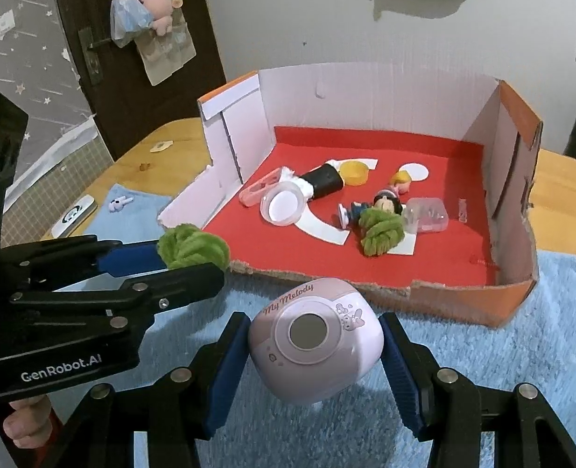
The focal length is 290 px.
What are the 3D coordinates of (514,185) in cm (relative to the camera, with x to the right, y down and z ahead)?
(17.4, -4.0, 17.2)

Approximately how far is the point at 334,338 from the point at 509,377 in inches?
5.21

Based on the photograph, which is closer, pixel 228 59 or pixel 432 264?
pixel 432 264

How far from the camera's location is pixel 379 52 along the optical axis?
101.3 cm

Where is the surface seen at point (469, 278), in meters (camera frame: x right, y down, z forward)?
(0.124, 0.030, 0.168)

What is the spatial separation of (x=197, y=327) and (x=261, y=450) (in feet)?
0.338

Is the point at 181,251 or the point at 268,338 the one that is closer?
the point at 268,338

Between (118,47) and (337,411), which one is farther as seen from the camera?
(118,47)

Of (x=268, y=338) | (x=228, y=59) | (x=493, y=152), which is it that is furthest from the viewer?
(x=228, y=59)

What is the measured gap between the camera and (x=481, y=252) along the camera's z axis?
0.609 ft

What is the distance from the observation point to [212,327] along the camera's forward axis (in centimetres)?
20.1

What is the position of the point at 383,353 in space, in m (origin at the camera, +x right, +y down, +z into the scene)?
(0.037, 0.047, 0.102)

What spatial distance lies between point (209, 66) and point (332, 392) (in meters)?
1.660

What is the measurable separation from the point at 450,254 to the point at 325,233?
103 millimetres

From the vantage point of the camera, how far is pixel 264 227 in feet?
0.848

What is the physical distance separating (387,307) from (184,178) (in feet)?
1.049

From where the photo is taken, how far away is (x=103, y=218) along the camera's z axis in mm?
358

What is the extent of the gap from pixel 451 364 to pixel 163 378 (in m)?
0.157

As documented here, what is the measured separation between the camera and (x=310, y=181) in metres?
0.270

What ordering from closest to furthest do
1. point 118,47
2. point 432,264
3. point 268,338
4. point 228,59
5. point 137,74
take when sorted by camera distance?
point 268,338 → point 432,264 → point 118,47 → point 137,74 → point 228,59

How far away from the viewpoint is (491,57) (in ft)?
2.507

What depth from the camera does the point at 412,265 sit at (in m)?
0.193

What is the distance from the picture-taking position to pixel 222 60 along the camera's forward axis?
55.28 inches
